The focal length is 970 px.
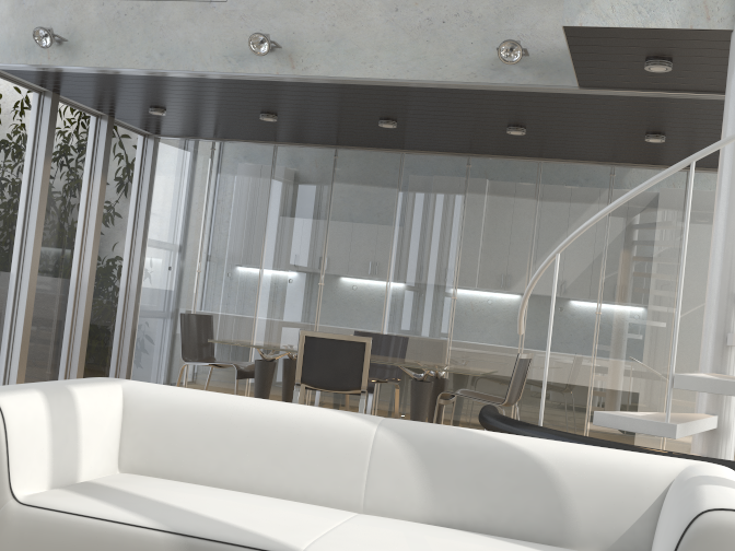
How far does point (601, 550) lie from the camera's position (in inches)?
131

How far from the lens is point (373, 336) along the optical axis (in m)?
8.79

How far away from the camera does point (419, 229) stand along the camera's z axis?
9.32 m

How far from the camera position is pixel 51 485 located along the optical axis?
3.42 m

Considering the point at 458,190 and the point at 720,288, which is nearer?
the point at 720,288

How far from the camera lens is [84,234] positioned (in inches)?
364

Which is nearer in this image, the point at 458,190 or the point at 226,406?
the point at 226,406

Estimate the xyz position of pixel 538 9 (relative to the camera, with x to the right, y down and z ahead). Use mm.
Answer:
(1121, -1744, 6350)

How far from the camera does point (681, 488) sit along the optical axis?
121 inches

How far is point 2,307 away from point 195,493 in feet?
17.5

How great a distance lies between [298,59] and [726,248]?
3357mm

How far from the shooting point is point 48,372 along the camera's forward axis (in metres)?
8.94

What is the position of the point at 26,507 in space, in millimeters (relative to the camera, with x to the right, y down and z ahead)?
(-1117, 762, 3179)

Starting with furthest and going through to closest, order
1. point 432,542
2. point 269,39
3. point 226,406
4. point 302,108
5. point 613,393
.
point 613,393, point 302,108, point 269,39, point 226,406, point 432,542

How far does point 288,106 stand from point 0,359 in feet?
10.7

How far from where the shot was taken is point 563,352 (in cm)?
886

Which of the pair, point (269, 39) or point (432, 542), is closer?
point (432, 542)

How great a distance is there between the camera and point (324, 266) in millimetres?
9529

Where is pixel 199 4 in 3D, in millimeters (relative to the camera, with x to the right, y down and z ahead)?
(-1219, -1965, 7036)

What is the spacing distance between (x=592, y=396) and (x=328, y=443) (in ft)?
18.2

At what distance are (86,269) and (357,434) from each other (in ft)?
20.4

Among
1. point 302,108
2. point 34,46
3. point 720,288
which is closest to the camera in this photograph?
point 720,288

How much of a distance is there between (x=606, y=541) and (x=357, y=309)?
6217mm
